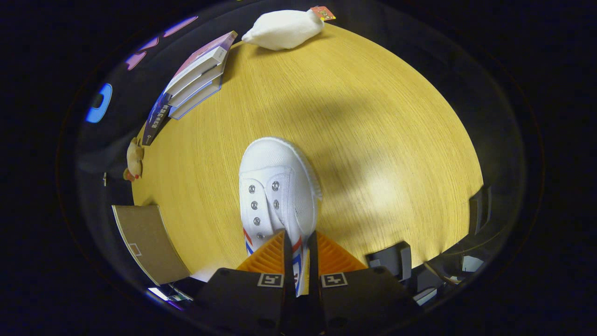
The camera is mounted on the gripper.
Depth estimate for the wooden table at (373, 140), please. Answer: I'd estimate 16.3cm.
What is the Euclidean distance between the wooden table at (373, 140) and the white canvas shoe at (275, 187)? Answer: About 12.6cm apart.
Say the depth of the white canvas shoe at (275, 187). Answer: That's 14.2cm.
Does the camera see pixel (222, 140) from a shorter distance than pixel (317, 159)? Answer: No
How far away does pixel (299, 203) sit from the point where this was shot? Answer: About 13.5cm.
